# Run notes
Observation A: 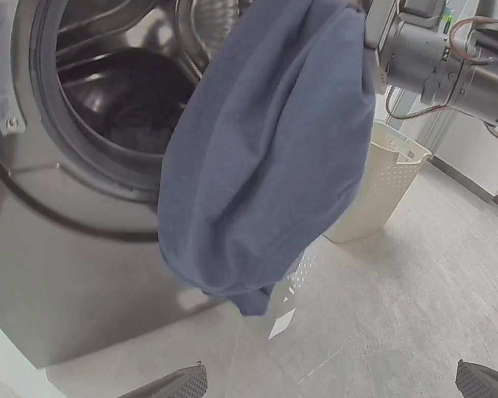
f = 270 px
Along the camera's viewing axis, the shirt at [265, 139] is nineteen centimetres out.
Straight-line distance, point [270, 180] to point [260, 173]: one centimetre.
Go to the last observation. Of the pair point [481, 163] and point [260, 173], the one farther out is point [481, 163].
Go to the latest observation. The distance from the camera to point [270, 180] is twenty centimetres.
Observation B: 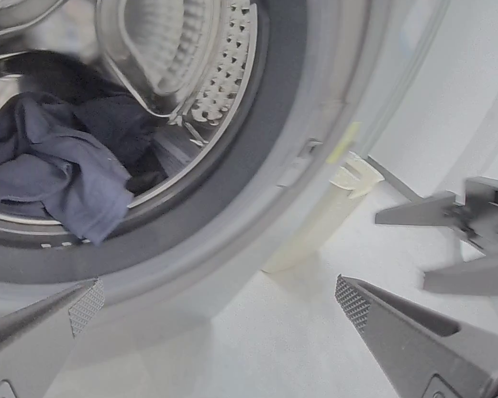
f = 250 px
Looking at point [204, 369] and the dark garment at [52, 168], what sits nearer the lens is the dark garment at [52, 168].
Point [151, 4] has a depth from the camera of twenty-eight centimetres.
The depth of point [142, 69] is thirty-five centimetres.
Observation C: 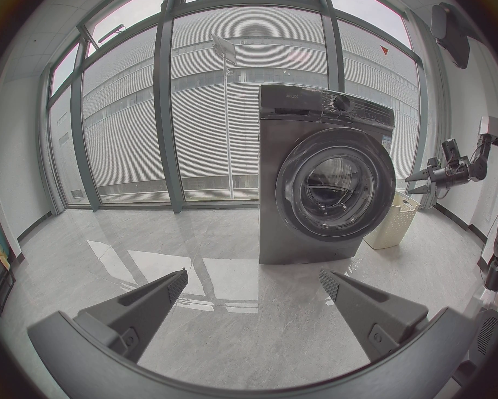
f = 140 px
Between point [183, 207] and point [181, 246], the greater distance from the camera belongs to point [183, 207].
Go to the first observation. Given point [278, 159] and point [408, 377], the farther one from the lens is point [408, 377].
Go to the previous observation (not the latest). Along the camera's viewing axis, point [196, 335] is fifty-one centimetres out.
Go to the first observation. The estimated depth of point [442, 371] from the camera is forty-five centimetres.
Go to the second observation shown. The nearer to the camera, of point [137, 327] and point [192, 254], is point [192, 254].
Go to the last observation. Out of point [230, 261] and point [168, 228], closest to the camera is point [230, 261].
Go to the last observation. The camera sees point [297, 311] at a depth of forty-nine centimetres.
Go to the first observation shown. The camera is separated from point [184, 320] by fifty-one centimetres.
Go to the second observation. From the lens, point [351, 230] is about one hundred nineteen centimetres away.
